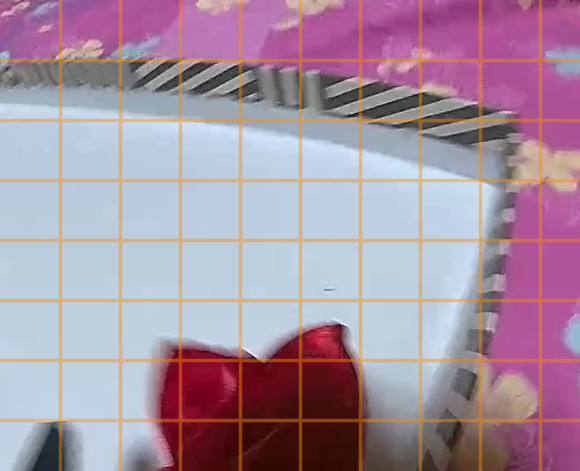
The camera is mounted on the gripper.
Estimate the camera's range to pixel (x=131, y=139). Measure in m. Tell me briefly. About 0.257 m.
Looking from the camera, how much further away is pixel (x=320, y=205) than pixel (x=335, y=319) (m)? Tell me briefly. Pixel (x=320, y=205) sits 0.036 m further back.
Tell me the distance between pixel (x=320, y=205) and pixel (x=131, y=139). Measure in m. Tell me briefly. roughly 0.112 m
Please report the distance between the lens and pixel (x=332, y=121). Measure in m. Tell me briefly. It's about 0.220 m away.
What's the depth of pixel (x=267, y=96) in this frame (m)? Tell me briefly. About 0.224 m from the camera.
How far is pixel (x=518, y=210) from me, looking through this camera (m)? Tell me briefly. Approximately 0.201 m.
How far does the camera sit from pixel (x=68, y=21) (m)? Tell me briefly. Somewhere near 0.428 m.
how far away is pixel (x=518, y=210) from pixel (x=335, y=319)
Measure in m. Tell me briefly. Around 0.094 m, point to point.
